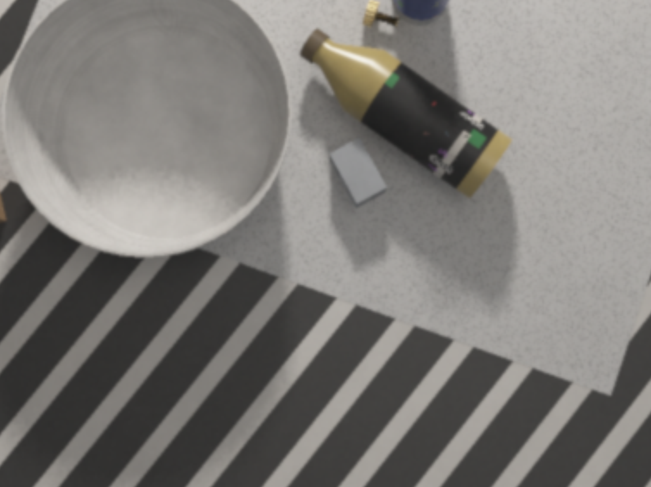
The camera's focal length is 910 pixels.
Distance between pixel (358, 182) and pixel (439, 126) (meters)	0.09
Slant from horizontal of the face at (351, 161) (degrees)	0
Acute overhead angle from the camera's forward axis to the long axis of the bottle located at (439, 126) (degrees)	50
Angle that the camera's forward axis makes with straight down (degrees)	5
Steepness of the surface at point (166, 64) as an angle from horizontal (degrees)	0
